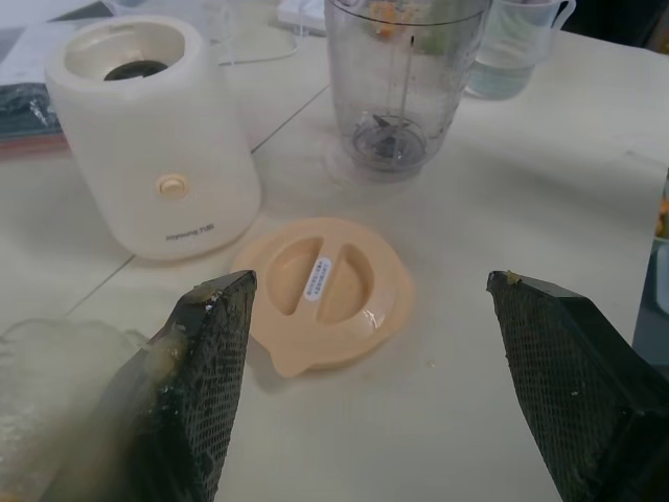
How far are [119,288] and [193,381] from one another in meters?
0.31

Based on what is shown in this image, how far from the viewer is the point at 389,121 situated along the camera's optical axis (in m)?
0.34

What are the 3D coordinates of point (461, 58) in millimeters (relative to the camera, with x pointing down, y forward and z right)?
(-146, 305, 96)

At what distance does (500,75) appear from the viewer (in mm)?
477

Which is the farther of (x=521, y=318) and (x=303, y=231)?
(x=303, y=231)

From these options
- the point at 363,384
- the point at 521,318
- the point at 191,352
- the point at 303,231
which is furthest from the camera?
the point at 303,231

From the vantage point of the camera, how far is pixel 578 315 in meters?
0.07

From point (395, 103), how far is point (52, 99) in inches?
9.58

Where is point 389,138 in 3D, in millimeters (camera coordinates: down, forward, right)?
(-99, 357, 49)

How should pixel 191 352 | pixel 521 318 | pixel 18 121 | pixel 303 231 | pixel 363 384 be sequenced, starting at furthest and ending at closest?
pixel 18 121, pixel 303 231, pixel 363 384, pixel 521 318, pixel 191 352

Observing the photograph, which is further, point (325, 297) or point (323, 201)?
point (323, 201)

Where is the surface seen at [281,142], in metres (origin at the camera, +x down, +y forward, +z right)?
(-0.120, 0.447, -0.056)

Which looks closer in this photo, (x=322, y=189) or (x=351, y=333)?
(x=351, y=333)

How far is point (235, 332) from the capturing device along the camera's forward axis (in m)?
0.09

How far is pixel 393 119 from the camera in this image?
339mm

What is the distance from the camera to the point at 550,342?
0.07 meters

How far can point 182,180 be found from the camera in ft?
0.96

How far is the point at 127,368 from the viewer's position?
6.1 cm

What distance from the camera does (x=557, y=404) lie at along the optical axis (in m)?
0.07

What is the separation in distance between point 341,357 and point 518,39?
1.325ft

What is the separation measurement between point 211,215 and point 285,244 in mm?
62

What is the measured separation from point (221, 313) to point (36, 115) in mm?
472

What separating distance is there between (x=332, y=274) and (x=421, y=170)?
0.17m
